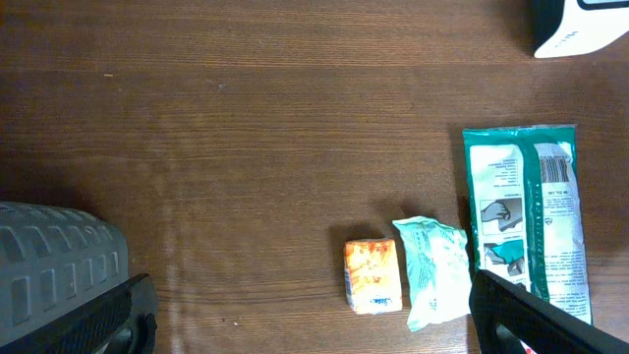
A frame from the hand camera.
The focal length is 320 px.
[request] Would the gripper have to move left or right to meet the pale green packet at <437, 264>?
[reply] right
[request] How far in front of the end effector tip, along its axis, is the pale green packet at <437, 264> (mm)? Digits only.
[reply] 179
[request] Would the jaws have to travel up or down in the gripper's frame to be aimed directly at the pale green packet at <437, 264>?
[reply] down
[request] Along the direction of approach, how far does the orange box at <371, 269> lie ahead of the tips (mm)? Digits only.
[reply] 188
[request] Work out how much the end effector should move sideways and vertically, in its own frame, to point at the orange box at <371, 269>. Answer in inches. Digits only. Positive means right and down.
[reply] (+2.3, +6.4)
